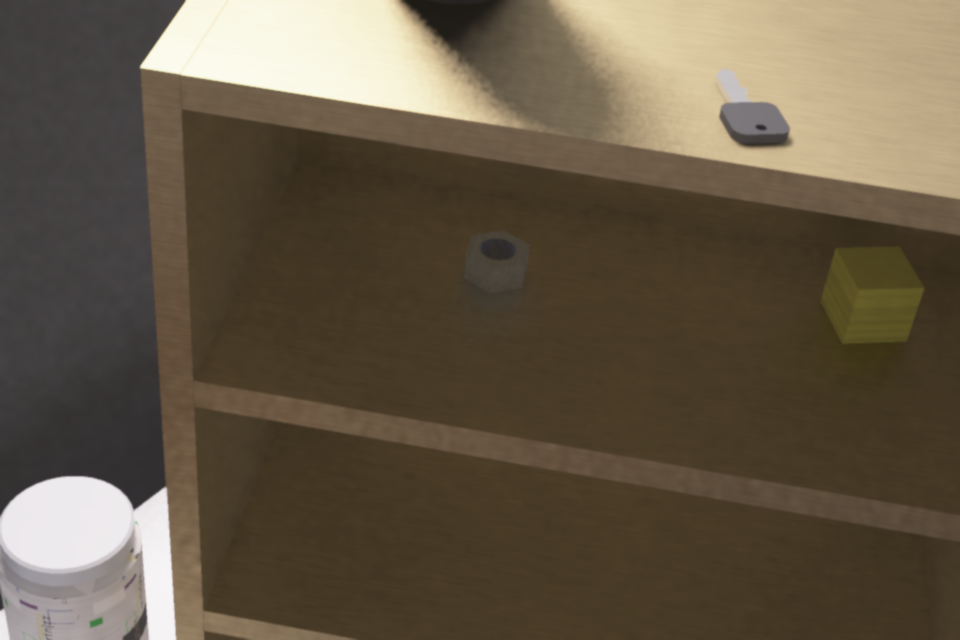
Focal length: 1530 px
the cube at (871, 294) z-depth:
0.646 meters.
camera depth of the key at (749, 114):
0.525 meters.
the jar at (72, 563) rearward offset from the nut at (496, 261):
0.226 meters.
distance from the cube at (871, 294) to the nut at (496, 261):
0.160 meters.
